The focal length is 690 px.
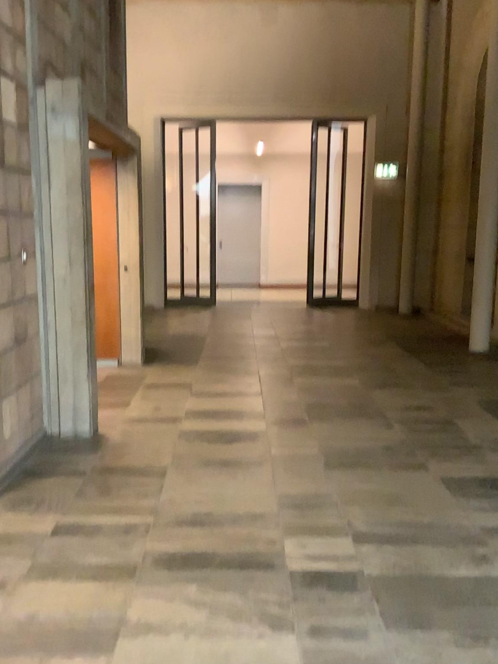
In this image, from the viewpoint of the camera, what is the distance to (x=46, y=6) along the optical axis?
14.6ft

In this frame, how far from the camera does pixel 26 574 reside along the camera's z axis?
274cm

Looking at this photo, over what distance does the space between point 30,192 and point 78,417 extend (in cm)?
146

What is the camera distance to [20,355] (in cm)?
401

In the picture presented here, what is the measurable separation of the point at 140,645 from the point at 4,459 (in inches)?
70.5

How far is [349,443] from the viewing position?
4.46 meters

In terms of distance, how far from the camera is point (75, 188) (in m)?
4.46

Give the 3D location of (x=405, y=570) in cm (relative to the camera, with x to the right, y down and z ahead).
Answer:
(63, 97, 281)

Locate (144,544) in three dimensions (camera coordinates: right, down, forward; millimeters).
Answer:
(-458, 929, 3010)

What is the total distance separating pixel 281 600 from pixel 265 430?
2.16 meters

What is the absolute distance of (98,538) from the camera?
3.07 metres

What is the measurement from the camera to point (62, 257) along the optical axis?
4.44 meters

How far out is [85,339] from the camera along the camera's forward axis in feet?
14.8

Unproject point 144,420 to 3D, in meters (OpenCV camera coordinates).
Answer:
(-0.75, 0.64, 4.95)

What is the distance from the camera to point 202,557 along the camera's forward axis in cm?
290

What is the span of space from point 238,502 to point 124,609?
1.09 metres

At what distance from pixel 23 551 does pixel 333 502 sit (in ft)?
4.95
